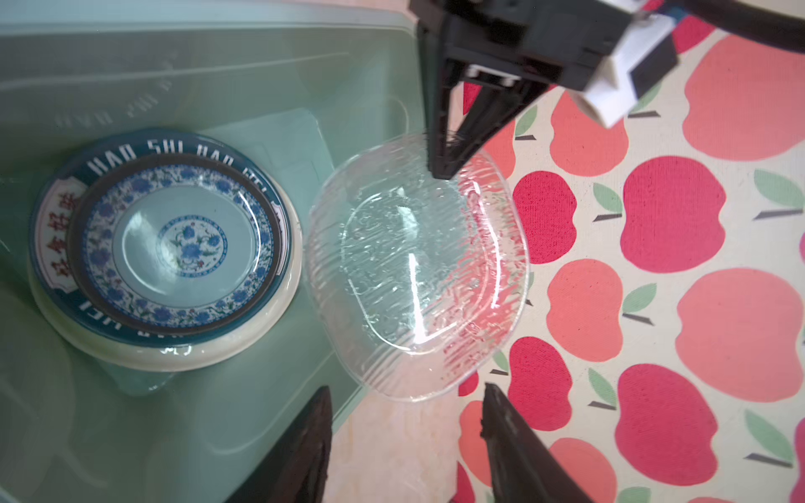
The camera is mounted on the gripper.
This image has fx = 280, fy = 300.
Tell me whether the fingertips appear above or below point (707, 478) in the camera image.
above
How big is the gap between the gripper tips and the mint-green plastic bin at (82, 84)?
roughly 241 millimetres
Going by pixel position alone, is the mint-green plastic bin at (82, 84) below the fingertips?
no
